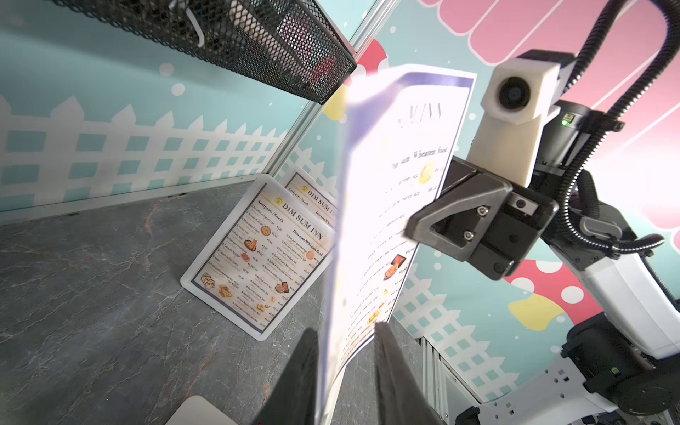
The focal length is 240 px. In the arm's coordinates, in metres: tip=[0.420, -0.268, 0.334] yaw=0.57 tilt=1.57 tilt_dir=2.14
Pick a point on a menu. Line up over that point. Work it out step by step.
Menu: pixel (263, 259)
Going straight down, the gripper lands: below the image
Error right in the image ≈ -0.002 m
Error up in the image ≈ 0.244 m
Image right, in the arm's axes = (cos(yaw), sin(yaw)) = (cos(0.57), sin(0.57)) = (0.842, 0.540)
Image up, in the arm's axes = (-sin(yaw), cos(yaw)) = (-0.540, 0.842)
Move = error right · image right + error up · image up = -0.002 · (0.842, 0.540) + 0.244 · (-0.540, 0.842) = (-0.133, 0.204) m
Goal = tip + move = (0.420, -0.268) + (-0.133, 0.204) = (0.287, -0.064) m
Distance to move = √((-0.133)² + 0.204²) = 0.244 m
Lined up before the move (within 0.02 m)? 0.244 ≥ 0.02, so no
